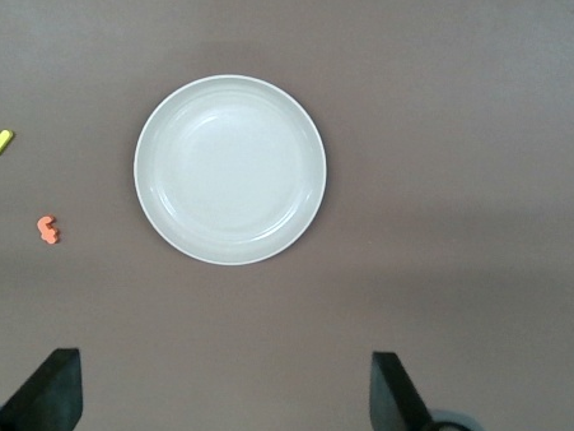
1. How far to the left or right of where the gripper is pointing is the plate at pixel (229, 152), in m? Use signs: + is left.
0.021
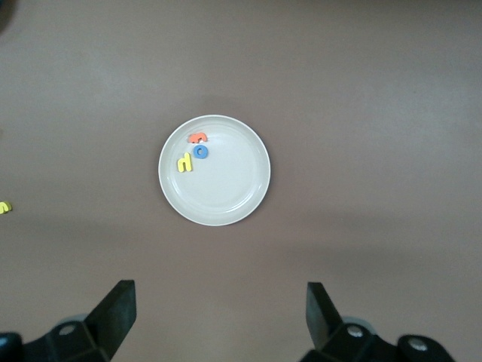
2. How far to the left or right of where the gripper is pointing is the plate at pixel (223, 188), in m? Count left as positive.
0.022
